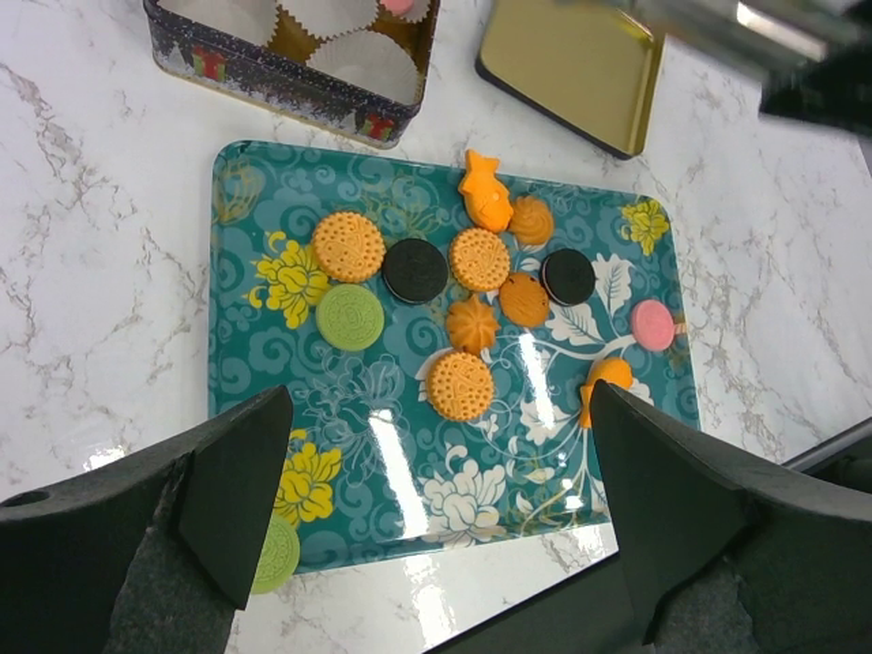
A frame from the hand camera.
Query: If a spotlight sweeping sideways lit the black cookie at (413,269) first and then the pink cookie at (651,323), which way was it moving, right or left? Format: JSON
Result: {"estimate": "right"}
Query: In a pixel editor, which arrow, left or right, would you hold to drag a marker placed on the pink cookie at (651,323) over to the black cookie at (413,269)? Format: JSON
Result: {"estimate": "left"}
